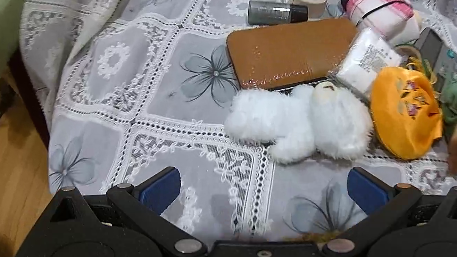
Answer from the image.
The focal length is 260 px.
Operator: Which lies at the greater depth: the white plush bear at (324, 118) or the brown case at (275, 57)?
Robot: The brown case sits farther back.
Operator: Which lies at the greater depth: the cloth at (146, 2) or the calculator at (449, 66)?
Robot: The cloth sits farther back.
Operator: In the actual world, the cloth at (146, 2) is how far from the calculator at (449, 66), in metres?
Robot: About 0.411 metres.
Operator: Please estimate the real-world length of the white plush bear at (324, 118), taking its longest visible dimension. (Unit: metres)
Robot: 0.114 metres.
